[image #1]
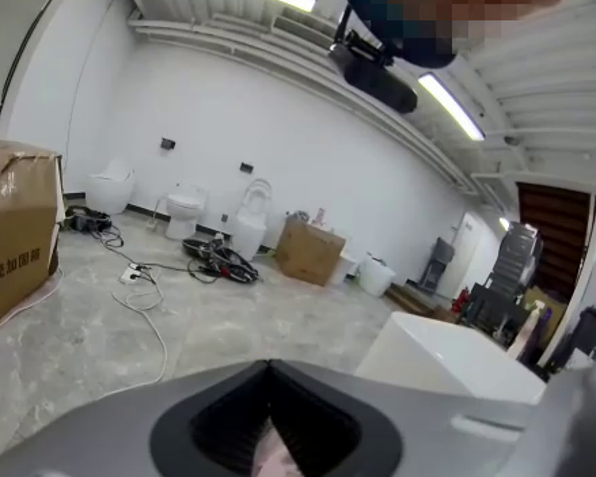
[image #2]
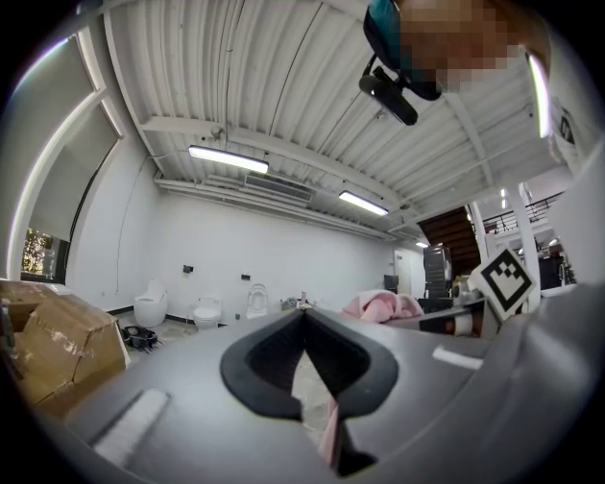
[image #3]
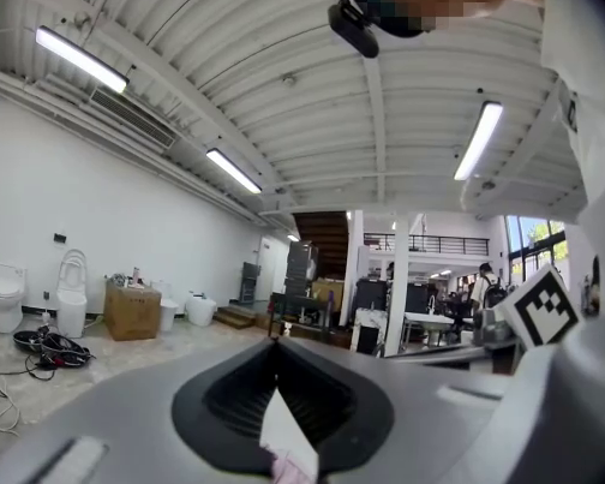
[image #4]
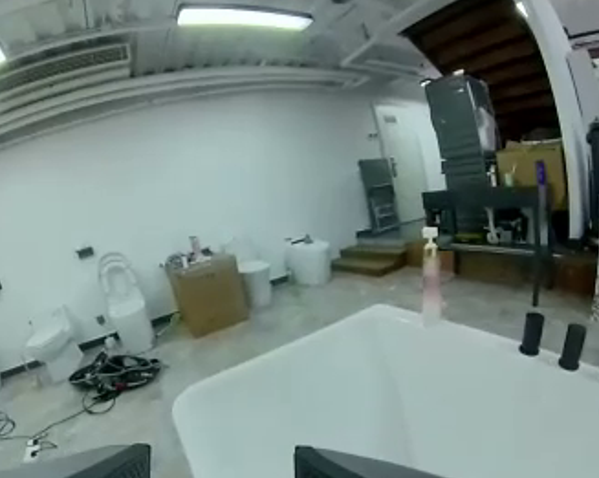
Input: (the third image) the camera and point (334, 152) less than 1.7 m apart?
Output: Nope
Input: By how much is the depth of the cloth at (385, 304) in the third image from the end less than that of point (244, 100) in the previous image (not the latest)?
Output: 1.46 m
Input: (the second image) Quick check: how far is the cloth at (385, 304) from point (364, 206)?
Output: About 2.64 m
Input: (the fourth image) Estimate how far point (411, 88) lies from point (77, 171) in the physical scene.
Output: About 5.63 m
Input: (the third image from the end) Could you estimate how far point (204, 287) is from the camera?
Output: About 2.32 m
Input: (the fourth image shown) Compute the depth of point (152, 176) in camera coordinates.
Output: About 2.73 m
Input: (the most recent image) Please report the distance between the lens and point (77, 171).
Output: About 2.30 m
